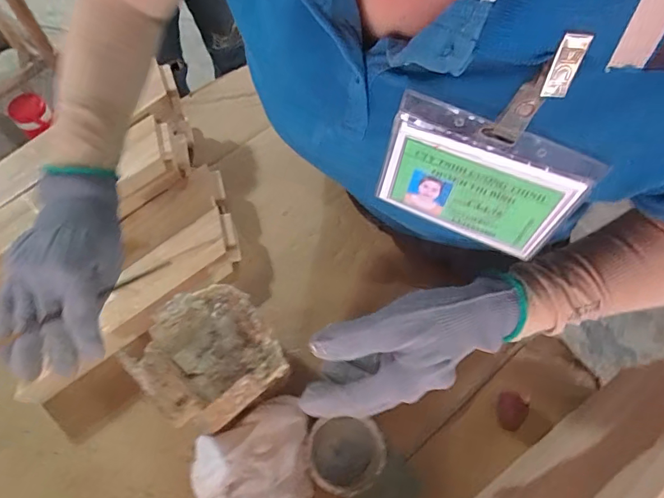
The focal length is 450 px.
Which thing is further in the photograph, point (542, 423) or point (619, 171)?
point (542, 423)

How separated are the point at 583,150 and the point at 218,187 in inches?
19.03

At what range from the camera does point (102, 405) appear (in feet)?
1.711

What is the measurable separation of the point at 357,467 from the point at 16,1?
1568 mm

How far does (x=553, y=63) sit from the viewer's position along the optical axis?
0.557ft

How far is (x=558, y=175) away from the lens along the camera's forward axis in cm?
21.8

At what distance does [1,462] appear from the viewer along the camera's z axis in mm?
496

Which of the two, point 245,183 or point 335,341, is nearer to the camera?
point 335,341

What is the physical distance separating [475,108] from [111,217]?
0.907ft

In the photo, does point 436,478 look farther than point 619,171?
Yes

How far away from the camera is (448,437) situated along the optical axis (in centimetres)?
53.3

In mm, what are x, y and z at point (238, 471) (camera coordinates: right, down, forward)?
(-95, 225, 447)

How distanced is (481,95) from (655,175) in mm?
84

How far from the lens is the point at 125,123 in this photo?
0.393 meters

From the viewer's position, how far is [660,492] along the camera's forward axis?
29.2 centimetres

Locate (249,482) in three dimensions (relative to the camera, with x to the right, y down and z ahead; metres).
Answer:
(-0.087, 0.243, 0.463)

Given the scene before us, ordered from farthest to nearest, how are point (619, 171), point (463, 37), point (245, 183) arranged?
point (245, 183)
point (619, 171)
point (463, 37)

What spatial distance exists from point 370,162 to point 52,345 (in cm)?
26.4

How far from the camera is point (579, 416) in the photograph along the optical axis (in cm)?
50.4

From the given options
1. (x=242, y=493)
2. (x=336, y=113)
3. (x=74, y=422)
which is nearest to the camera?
(x=336, y=113)

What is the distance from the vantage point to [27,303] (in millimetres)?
316

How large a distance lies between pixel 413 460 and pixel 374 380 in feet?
0.931

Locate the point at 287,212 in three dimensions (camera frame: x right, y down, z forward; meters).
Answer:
(-0.064, -0.053, 0.636)
